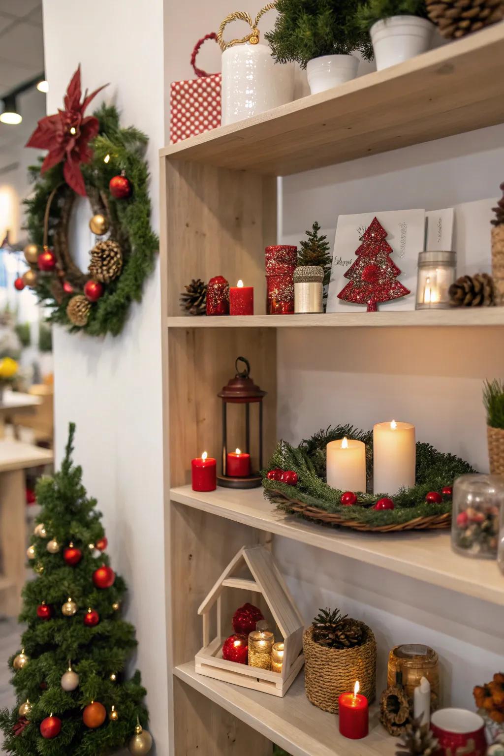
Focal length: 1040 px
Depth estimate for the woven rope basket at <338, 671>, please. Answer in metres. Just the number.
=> 1.80
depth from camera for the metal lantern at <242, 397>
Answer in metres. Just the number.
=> 1.95
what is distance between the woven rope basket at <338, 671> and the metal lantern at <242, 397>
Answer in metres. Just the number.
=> 0.52
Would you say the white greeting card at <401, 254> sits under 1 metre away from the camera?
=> nope
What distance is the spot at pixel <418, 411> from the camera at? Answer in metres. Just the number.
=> 1.85
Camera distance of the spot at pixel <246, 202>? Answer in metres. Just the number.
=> 2.05
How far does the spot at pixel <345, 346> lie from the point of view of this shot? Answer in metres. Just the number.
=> 1.98
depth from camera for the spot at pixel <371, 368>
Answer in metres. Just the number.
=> 1.93
